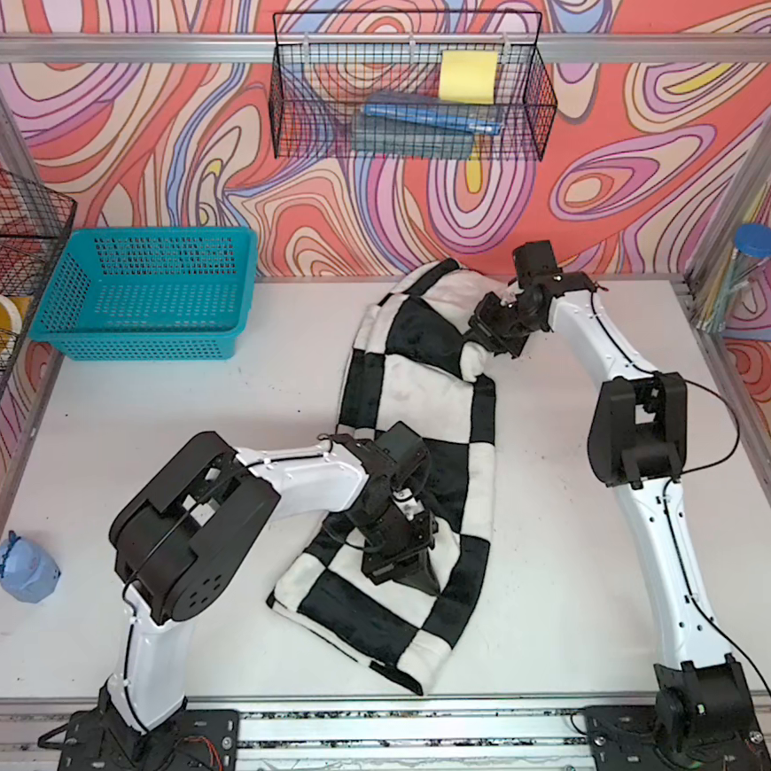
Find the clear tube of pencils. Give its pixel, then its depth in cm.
(754, 244), 102.0 cm
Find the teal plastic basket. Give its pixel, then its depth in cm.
(115, 295), 120.2 cm
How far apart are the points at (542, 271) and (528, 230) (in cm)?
25.1
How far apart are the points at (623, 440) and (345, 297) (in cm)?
65.5
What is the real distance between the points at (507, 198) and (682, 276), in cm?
40.3
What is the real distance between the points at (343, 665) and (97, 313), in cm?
74.0
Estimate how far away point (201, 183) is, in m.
1.11
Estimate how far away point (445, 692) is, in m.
0.80
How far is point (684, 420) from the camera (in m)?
0.73
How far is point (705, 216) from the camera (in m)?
1.17
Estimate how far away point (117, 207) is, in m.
1.14
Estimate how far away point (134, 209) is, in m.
1.15
